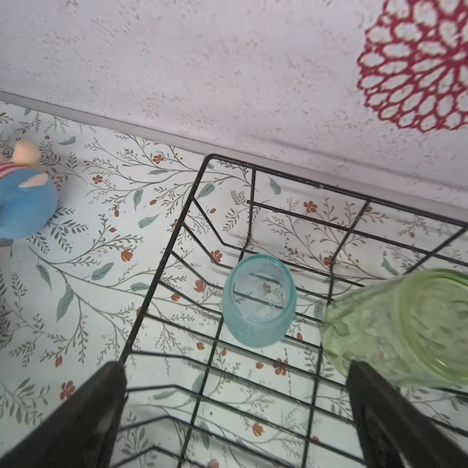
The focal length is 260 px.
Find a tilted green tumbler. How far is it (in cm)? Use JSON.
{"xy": [424, 327], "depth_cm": 15.0}
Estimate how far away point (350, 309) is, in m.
0.217
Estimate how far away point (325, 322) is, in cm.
27.8
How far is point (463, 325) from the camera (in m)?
0.147
